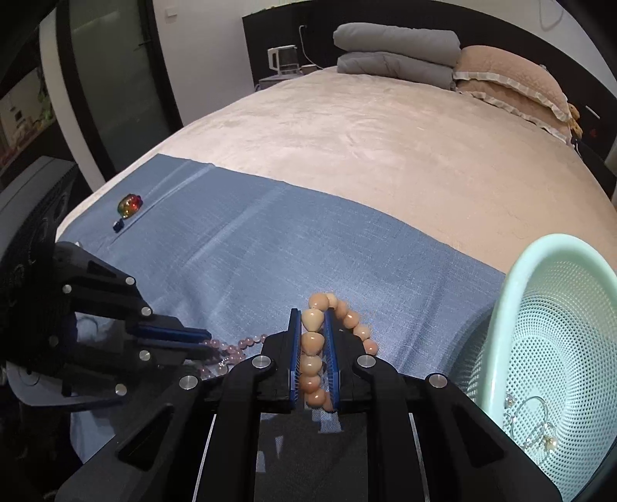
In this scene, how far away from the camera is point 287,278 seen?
18.8 cm

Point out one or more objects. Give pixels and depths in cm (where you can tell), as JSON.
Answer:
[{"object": "silver chain", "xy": [534, 423]}, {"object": "cloth", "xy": [270, 251], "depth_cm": 20.7}]

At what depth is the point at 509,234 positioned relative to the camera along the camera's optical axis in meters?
0.191

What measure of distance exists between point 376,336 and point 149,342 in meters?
0.154

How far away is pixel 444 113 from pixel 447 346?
0.593 meters

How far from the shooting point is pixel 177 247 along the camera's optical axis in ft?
0.741

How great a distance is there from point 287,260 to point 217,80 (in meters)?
1.967

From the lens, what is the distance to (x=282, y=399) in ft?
0.205

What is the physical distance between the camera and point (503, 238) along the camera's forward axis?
189 millimetres

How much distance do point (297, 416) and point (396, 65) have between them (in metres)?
1.271

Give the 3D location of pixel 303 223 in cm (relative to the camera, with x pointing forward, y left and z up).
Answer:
(22.4, 0.5, 3.2)

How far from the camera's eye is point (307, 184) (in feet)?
0.871

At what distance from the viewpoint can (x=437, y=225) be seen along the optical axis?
0.207m

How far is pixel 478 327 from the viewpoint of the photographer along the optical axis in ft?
0.459

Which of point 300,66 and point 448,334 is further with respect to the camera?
point 300,66

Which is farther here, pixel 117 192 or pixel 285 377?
pixel 117 192

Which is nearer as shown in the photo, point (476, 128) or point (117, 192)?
point (117, 192)

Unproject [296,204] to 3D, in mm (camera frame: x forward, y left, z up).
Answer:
(244, 12, 55)
